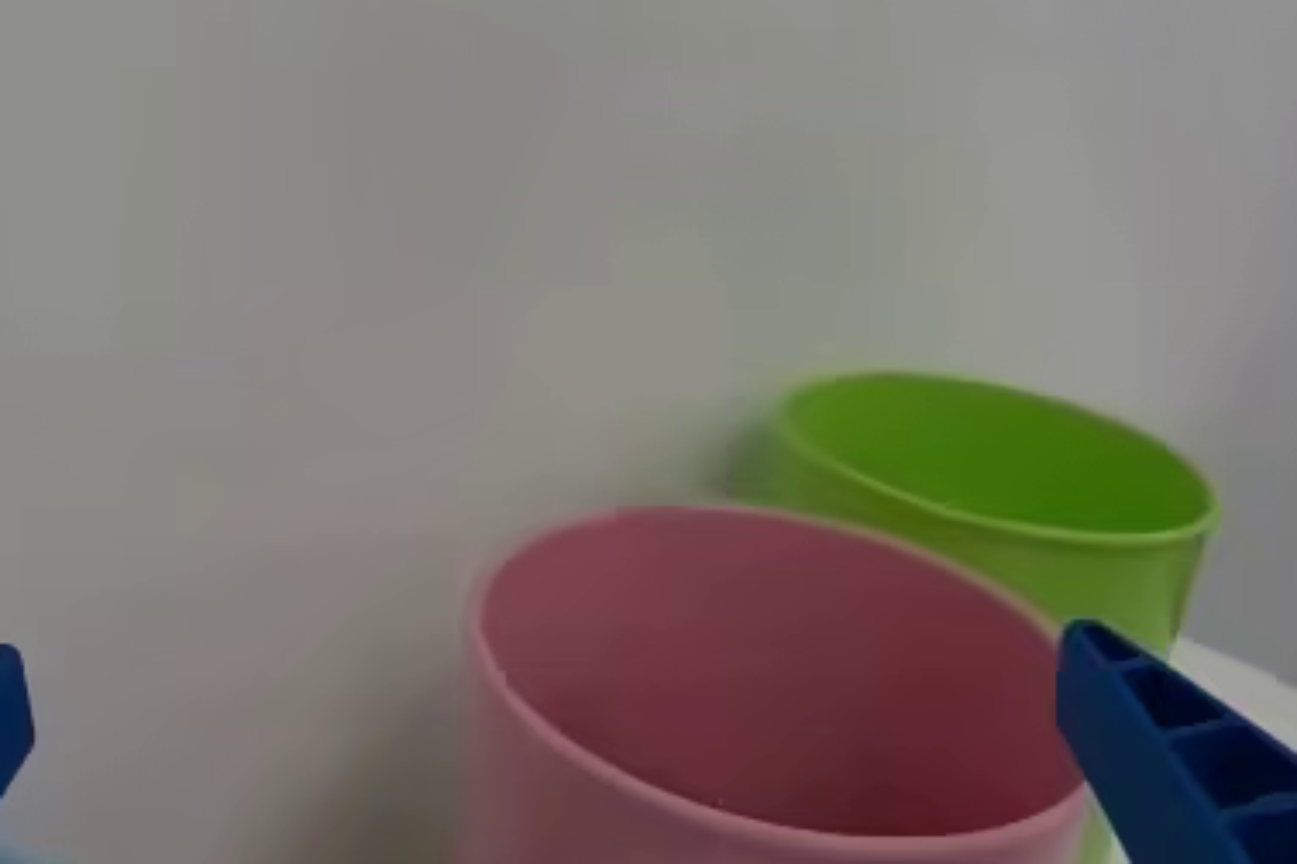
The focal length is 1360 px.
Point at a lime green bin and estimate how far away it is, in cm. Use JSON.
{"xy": [1068, 555], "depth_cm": 43.9}
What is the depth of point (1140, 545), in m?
0.45
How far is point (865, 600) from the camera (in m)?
0.42
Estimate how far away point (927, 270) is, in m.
0.62
